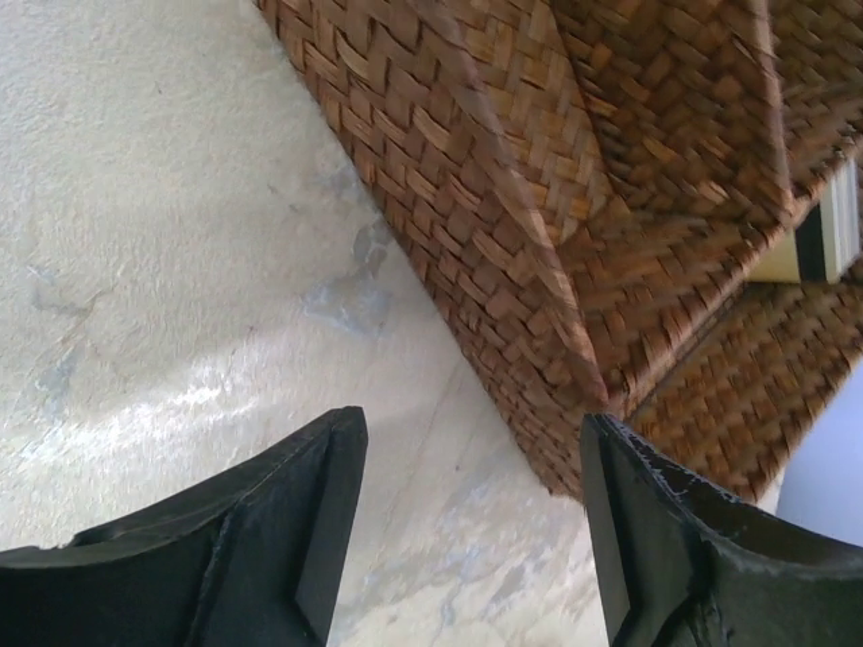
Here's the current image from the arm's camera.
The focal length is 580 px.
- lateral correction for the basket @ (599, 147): Right.
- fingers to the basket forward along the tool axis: 0.13m.
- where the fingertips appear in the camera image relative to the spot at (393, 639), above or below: Above.
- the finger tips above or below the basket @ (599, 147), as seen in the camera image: Below.
